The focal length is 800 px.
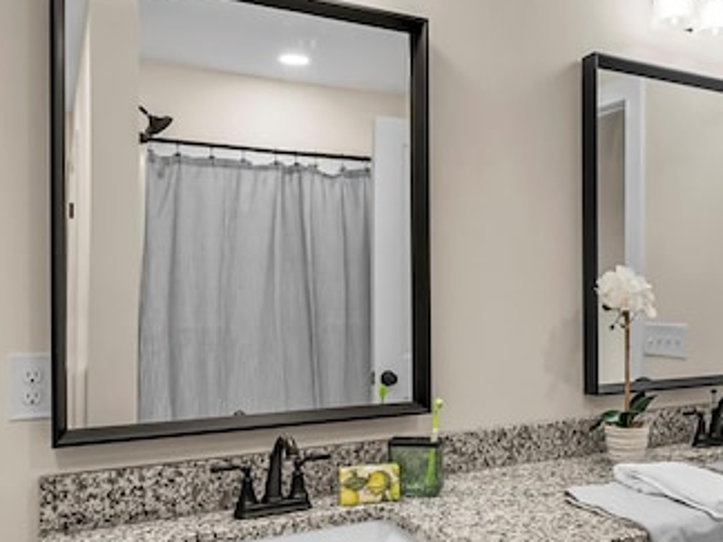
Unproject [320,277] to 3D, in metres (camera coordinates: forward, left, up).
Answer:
(1.79, 0.08, -0.02)

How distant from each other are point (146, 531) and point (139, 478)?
119 mm

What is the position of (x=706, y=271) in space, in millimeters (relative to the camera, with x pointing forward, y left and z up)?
(2291, -1036, 4)

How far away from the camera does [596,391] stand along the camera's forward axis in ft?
6.76

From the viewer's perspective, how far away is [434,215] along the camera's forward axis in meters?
1.92

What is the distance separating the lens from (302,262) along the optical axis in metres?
1.77

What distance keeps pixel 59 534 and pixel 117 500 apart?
0.11 meters

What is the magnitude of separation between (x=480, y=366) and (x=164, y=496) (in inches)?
30.8

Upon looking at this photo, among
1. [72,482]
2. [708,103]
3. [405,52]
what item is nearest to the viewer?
[72,482]

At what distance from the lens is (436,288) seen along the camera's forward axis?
6.27 ft

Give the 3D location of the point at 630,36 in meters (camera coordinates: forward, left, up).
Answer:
(2.22, -0.76, 0.66)

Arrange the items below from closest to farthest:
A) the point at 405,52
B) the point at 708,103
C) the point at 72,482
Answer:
the point at 72,482 < the point at 405,52 < the point at 708,103

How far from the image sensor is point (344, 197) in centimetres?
182

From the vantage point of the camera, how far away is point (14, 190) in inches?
63.0

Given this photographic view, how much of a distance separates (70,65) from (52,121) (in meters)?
0.12

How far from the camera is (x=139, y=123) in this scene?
168 centimetres

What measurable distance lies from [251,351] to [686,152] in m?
1.41

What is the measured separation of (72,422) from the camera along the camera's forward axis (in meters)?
1.58

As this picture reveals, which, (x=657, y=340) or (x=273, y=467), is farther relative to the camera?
(x=657, y=340)

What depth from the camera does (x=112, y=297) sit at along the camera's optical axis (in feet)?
5.37

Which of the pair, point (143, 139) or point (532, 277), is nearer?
point (143, 139)

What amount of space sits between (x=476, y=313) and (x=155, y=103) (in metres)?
0.85

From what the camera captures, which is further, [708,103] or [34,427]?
[708,103]
